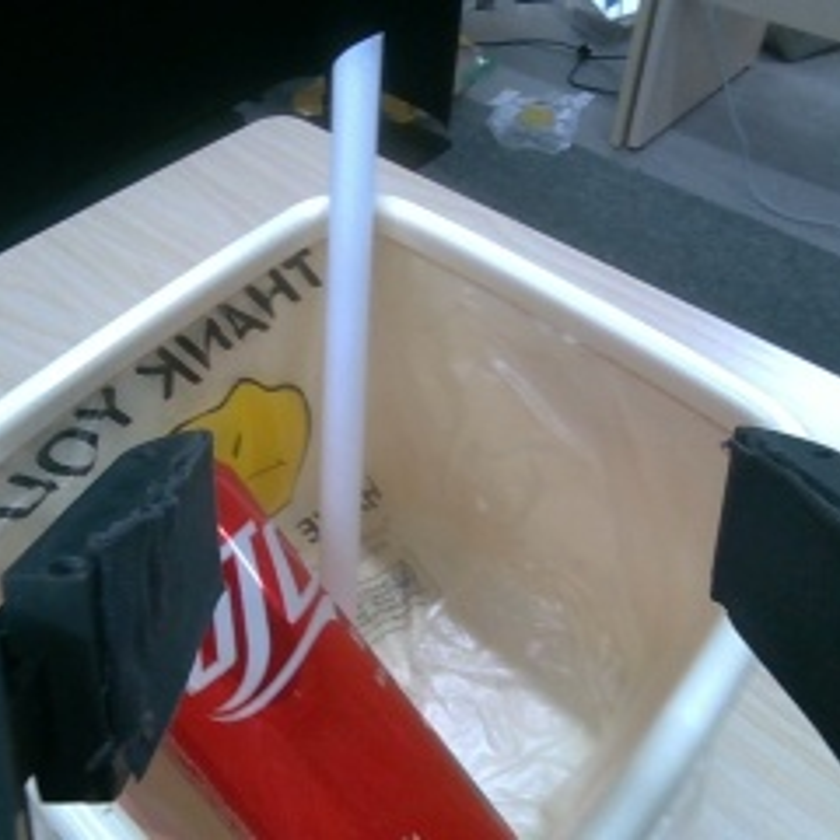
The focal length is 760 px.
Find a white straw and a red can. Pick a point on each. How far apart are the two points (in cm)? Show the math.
White straw: at (344, 253), depth: about 20.8 cm
Red can: at (309, 743), depth: about 17.4 cm
Difference across the image: about 12.0 cm
Depth difference = 20.8 - 17.4 = 3.4 cm
Distance = sqrt(difference across the image^2 + depth difference^2) = sqrt(12.0^2 + 3.4^2) = 12.5 cm
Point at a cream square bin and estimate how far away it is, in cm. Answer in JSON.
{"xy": [551, 418], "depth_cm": 22.3}
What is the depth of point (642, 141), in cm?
168.9
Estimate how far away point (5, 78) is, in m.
1.185
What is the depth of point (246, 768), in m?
0.172
